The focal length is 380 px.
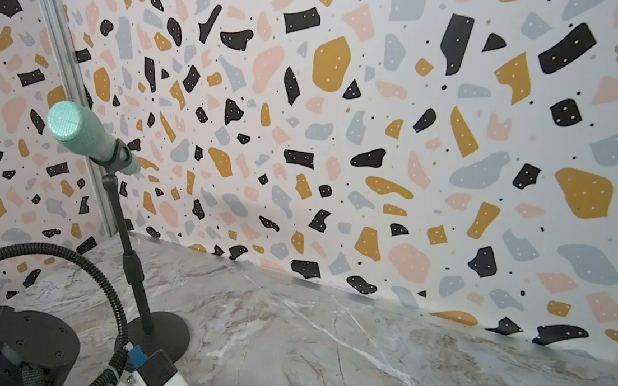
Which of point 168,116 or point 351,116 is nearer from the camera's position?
point 351,116

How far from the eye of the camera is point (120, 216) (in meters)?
0.44

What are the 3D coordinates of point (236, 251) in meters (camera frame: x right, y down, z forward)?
(-0.152, 0.112, 0.761)

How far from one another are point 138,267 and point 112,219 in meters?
0.48

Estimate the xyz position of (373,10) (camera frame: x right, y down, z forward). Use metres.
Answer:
(0.071, -0.209, 0.532)

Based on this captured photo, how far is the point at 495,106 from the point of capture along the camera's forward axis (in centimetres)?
51.7

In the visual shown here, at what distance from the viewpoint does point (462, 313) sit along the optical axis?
61.3 cm

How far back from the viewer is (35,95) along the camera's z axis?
2.325ft

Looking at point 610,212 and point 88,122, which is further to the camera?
point 610,212

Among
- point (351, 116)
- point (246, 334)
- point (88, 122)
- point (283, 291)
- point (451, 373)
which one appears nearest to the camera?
point (88, 122)

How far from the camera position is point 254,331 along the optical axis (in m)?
0.55

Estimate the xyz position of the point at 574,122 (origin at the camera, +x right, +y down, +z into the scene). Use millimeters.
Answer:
(269, -64, 495)

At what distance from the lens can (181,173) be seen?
75.2 centimetres

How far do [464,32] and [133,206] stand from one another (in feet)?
2.33

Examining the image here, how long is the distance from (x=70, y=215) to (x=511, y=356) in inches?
34.05

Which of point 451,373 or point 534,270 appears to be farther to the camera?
point 534,270

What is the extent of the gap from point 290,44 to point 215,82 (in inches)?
5.80

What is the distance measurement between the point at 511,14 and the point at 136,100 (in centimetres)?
60.7

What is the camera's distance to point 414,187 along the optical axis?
0.58 m

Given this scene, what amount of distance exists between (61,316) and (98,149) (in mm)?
379

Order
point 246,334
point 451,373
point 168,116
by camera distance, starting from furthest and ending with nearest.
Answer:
point 168,116, point 246,334, point 451,373

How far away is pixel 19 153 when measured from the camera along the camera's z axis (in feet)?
2.25

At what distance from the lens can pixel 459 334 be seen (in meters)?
0.56
